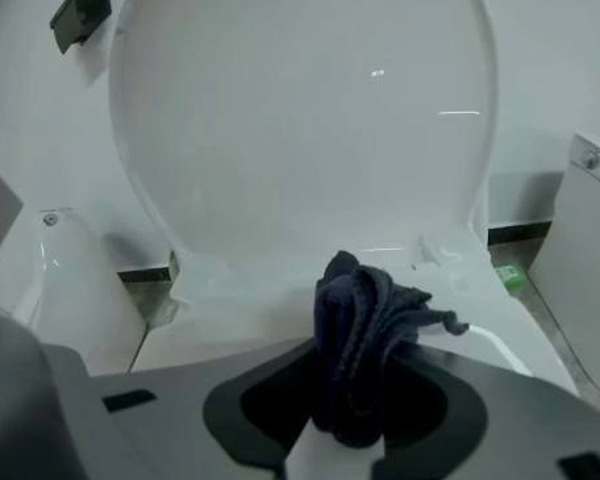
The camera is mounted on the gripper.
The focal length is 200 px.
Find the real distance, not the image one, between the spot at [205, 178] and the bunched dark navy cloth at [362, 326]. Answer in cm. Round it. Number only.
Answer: 18
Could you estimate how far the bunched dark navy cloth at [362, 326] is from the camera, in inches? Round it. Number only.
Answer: 3
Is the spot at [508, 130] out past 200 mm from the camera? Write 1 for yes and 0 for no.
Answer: 1
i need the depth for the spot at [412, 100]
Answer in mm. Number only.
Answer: 114
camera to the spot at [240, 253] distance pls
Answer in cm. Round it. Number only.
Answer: 21
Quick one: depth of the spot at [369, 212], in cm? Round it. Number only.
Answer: 17
